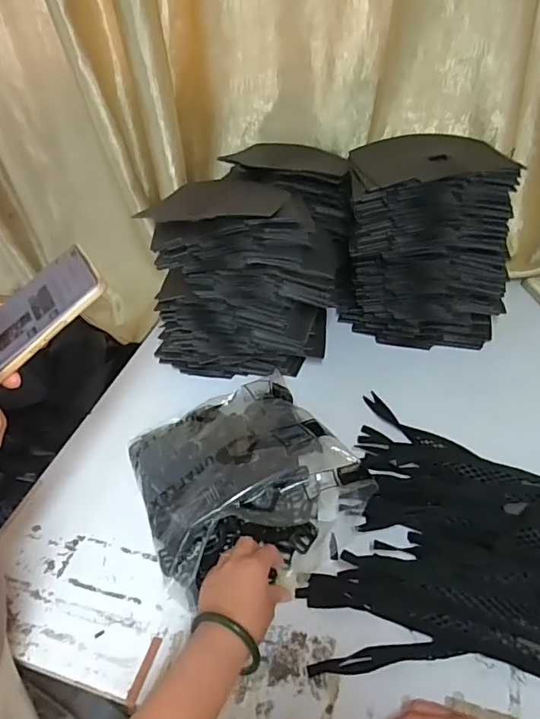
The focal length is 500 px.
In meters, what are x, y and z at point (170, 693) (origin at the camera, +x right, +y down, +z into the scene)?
(-0.079, 0.268, 0.397)

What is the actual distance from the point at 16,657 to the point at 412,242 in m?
0.706

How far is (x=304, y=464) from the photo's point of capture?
67.1 cm

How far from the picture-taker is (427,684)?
0.486 m

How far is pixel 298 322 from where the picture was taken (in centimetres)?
86.2

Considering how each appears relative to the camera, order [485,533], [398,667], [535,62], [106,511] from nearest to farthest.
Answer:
[398,667]
[485,533]
[106,511]
[535,62]

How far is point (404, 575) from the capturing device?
0.547m

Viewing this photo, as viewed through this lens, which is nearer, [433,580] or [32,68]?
[433,580]

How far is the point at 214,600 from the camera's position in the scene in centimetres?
48.3

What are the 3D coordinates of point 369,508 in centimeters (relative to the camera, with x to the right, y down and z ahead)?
(12.4, 18.5, 61.8)

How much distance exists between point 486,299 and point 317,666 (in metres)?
0.557

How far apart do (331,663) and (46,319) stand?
1.393 feet

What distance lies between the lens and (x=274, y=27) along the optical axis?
821mm

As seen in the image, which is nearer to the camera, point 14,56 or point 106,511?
point 106,511

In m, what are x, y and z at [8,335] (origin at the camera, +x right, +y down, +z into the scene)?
(-0.219, -0.020, 0.416)

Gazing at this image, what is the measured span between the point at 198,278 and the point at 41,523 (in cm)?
39.4

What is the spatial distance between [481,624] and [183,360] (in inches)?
21.96

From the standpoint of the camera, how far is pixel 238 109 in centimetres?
93.0

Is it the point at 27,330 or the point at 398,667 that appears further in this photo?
the point at 398,667

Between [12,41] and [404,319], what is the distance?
3.011ft

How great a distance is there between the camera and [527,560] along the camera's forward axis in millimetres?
520

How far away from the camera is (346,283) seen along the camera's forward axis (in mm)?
866

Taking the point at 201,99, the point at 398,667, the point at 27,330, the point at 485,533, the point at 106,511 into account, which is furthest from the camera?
the point at 201,99
